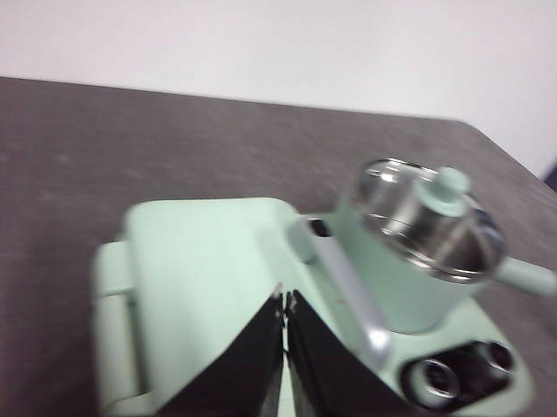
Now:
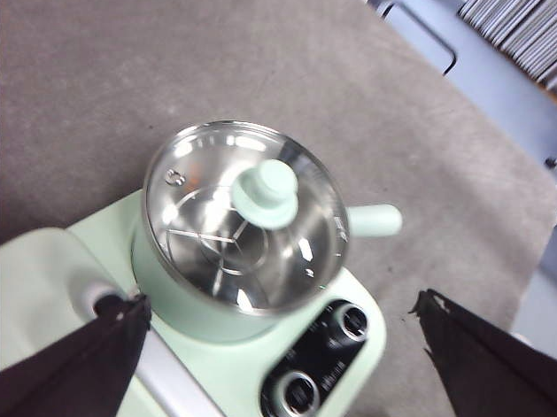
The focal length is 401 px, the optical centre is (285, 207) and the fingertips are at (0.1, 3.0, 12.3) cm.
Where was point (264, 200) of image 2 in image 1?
[441, 192]
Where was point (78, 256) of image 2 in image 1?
[292, 214]
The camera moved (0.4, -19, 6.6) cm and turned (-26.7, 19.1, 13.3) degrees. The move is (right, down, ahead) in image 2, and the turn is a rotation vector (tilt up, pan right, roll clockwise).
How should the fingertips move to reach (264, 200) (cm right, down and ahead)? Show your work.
Same point in image 1: (441, 192)
Lens distortion: small
Without the rotation = (441, 192) rotated by (26.7, -19.1, -13.3) degrees = (280, -30)
Shift in y = -30 - 200 = -230 px
Pixels from centre = -30 - 207 = -237 px
Depth = (focal length × move down - pixels from centre × move ahead) / shift = (401 × (-19) - (-237) × 6.6) / (-230) = (-7619 - (-1564.2)) / (-230) = -6054.8 / (-230) = 26.3 cm
Right of the camera = (x - centre x) × depth / focal length = (264 - 285) × 26.3 / 401 = -1.4 cm
Down from the camera = (y - centre y) × depth / focal length = (200 - 207) × 26.3 / 401 = -0.5 cm
Offset = (right, down, depth) - fingertips = (-1.4, -0.5, 26.3) - (0.1, 3.0, 12.3) = (-1.5, -3.5, 14.0) cm
Is that point where the fingertips would close? no
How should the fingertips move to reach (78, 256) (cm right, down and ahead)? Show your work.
Same point in image 1: (292, 214)
Lens distortion: small
Without the rotation = (292, 214) rotated by (26.7, -19.1, -13.3) degrees = (122, 24)
Shift in y = 24 - 256 = -232 px
Pixels from centre = 24 - 207 = -183 px
Depth = (focal length × move down - pixels from centre × move ahead) / shift = (401 × (-19) - (-183) × 6.6) / (-232) = (-7619 - (-1207.8)) / (-232) = -6411.2 / (-232) = 27.6 cm
Right of the camera ≈ -14.1 cm
Down from the camera ≈ 3.3 cm
Offset = (right, down, depth) - fingertips = (-14.1, 3.3, 27.6) - (0.1, 3.0, 12.3) = (-14.2, 0.3, 15.3) cm
Is that point where the fingertips would close? no
